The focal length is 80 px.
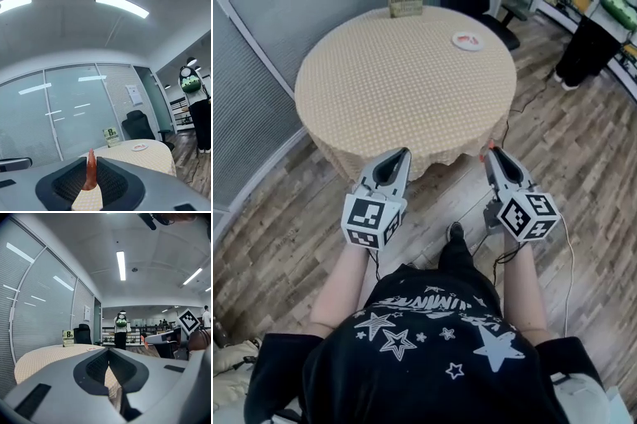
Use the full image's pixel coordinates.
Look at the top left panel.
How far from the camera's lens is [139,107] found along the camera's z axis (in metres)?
1.829

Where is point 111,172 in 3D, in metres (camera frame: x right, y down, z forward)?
(0.008, 0.065, 0.066)

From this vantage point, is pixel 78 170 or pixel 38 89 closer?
pixel 78 170

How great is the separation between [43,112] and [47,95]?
29.4 cm

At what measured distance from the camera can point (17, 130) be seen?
0.778 m

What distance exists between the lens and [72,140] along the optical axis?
108.0 centimetres

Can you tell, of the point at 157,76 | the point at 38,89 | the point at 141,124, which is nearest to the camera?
the point at 38,89

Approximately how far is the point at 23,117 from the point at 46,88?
0.627 metres

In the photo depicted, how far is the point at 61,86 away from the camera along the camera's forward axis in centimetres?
130.2

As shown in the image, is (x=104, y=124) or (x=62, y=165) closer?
(x=62, y=165)

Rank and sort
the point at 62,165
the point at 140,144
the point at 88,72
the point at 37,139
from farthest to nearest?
the point at 88,72 > the point at 37,139 > the point at 140,144 > the point at 62,165

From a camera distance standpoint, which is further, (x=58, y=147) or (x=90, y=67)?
(x=90, y=67)

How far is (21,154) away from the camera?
0.680m

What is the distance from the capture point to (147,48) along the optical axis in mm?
2578

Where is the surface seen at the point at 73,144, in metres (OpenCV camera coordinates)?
(-0.464, 0.585, 1.061)

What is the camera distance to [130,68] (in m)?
2.236

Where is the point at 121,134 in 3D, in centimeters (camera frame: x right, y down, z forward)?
(30.3, 51.8, 142.4)

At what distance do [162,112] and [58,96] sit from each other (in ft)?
9.074

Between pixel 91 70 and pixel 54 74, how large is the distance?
2.452 ft

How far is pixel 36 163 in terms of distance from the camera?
2.424 feet

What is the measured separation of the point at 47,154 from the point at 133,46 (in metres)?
3.862

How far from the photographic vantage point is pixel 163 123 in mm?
2201

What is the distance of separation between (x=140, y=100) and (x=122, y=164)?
2000 mm
